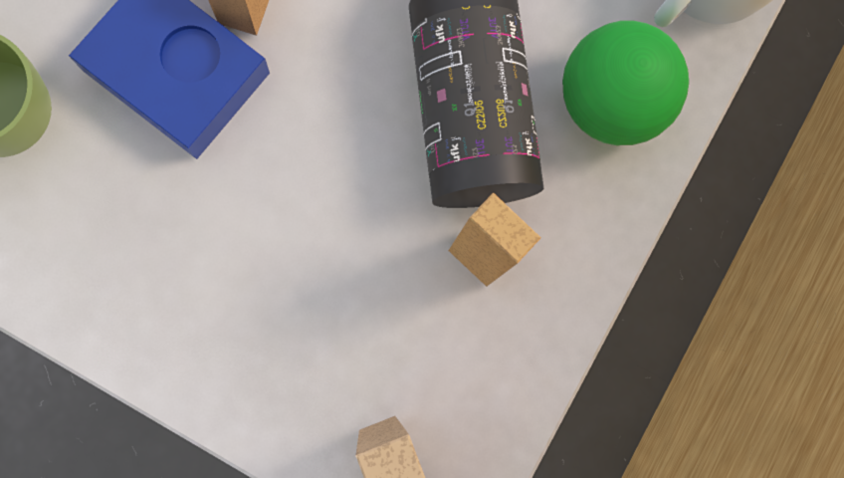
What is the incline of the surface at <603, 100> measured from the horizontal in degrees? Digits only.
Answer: 49
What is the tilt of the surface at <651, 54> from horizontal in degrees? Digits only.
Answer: 11
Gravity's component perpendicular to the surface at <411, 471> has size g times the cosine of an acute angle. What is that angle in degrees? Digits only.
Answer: 0
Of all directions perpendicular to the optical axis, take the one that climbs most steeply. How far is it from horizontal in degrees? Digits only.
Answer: 9
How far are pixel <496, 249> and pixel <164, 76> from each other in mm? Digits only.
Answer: 207
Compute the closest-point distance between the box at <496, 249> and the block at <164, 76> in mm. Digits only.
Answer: 141
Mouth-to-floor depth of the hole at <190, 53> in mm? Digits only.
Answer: 5
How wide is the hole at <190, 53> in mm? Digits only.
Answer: 32
